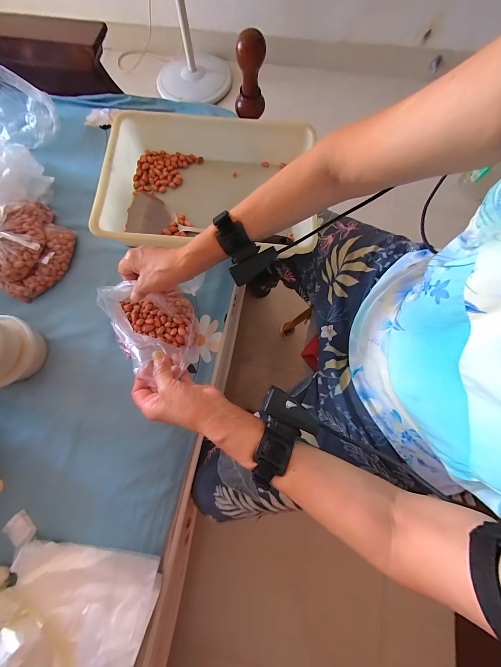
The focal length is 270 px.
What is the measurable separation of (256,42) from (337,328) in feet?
1.690

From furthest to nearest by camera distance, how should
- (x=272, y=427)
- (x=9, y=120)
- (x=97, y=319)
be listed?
(x=9, y=120) > (x=97, y=319) > (x=272, y=427)

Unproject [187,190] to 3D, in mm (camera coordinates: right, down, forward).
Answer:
(-131, -301, 516)

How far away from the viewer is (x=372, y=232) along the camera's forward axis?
478 mm

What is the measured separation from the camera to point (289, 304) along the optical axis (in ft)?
3.289

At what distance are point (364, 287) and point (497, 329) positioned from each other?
261 millimetres

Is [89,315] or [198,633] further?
[198,633]

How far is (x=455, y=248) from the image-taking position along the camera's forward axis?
0.853 ft

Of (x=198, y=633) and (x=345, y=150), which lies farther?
(x=198, y=633)

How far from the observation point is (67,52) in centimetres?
46.8

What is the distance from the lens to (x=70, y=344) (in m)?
0.467

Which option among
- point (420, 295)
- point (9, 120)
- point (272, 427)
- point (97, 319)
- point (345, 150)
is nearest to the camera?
point (345, 150)

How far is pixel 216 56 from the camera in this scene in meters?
1.269

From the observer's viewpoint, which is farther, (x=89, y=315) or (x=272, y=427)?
(x=89, y=315)

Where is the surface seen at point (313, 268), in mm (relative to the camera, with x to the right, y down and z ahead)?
(123, -134, 522)

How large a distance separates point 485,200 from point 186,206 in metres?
0.483

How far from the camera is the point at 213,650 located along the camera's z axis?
3.674 feet

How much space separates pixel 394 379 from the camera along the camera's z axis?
0.322 meters

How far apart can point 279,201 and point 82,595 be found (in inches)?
23.13

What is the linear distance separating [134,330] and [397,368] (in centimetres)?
38.2

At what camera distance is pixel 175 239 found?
0.415 metres

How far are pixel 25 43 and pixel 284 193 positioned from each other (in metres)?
0.683

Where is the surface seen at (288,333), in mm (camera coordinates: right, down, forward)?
(136, -11, 1004)
